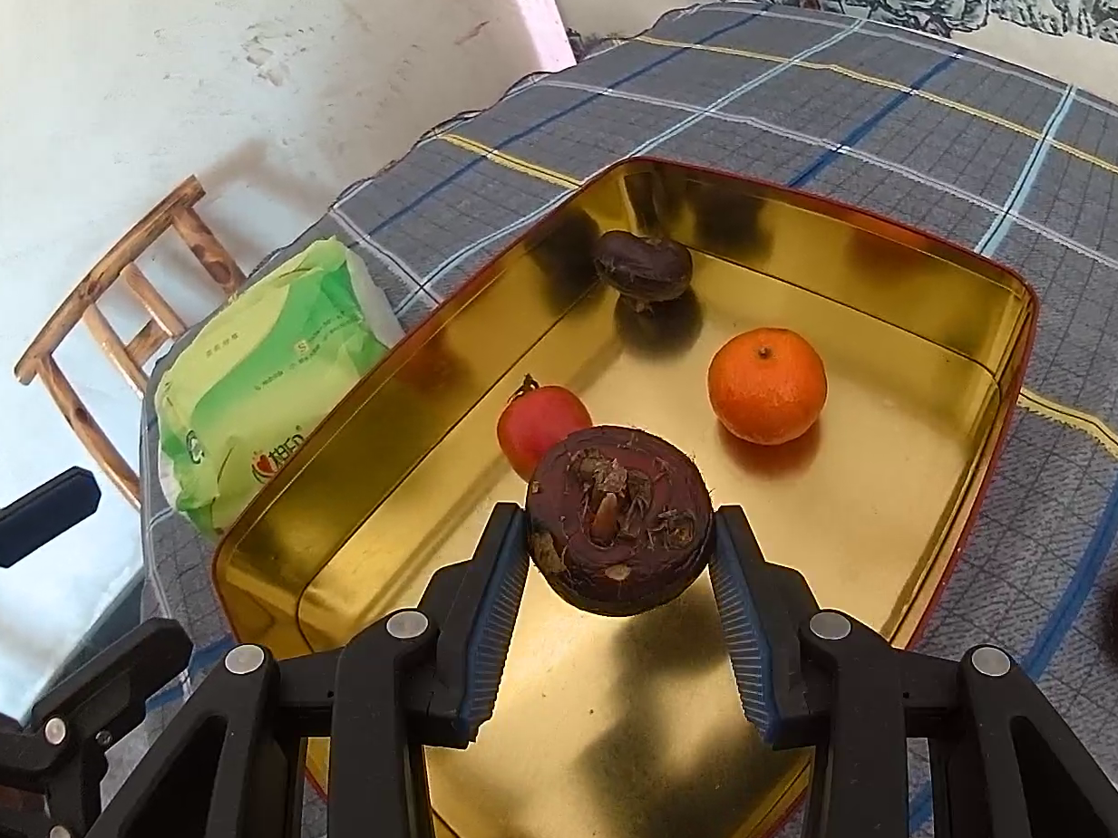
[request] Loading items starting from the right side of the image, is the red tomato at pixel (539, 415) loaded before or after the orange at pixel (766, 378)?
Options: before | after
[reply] after
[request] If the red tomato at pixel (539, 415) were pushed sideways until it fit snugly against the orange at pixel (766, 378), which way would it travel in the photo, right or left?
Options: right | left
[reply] right
